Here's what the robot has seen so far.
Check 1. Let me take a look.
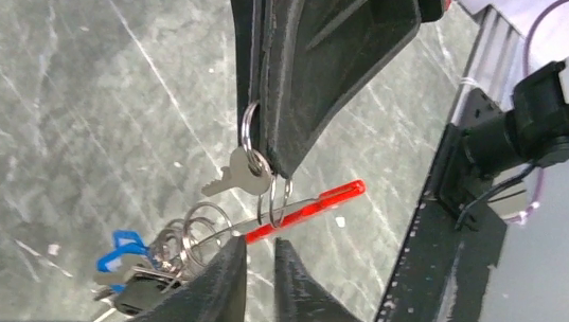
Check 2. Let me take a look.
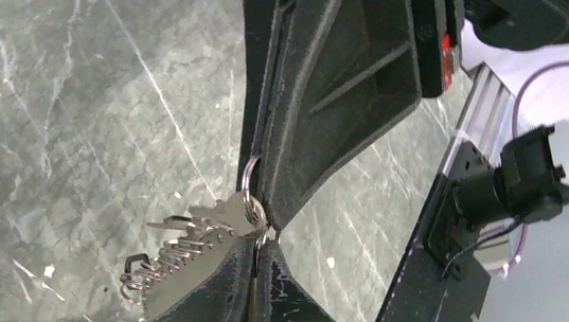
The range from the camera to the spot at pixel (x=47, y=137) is 33.2 centimeters.
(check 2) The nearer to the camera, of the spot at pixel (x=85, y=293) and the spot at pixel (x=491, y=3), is the spot at pixel (x=491, y=3).
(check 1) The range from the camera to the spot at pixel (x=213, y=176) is 38.0 centimeters.
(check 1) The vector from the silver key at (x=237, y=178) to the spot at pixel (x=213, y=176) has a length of 25.5 centimeters.
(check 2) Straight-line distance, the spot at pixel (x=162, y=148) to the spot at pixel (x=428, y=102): 39.1 centimeters.
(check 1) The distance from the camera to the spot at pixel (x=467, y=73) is 62.9 centimeters.
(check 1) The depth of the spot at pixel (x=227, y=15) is 45.0 centimeters.
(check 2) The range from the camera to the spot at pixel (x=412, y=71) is 16.8 centimeters.
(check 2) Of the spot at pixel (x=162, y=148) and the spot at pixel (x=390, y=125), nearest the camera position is the spot at pixel (x=390, y=125).
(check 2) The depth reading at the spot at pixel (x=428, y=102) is 62.6 centimeters.
